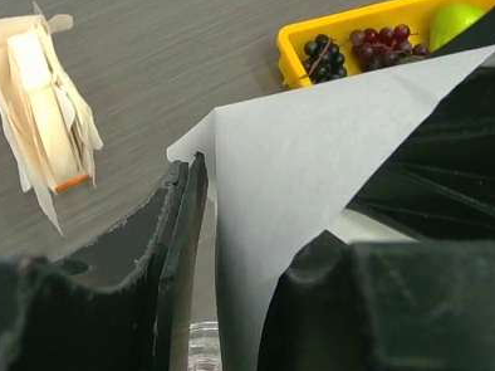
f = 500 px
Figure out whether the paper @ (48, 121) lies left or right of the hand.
left

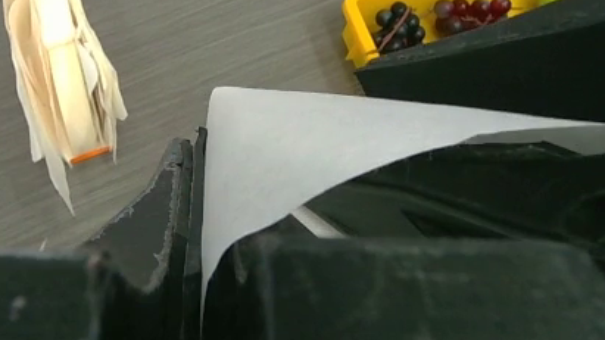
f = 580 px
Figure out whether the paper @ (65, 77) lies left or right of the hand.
left

